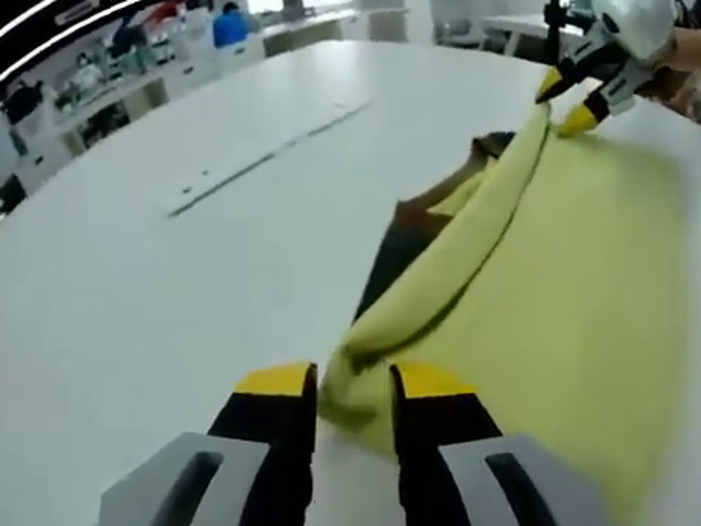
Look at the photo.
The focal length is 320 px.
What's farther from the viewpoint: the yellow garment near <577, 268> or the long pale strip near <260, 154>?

long pale strip

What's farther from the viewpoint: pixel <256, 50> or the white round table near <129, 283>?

pixel <256, 50>

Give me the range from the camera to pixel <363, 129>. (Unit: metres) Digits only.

0.331

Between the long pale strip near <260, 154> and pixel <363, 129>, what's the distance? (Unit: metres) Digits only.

0.118

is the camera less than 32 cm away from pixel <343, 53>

No.

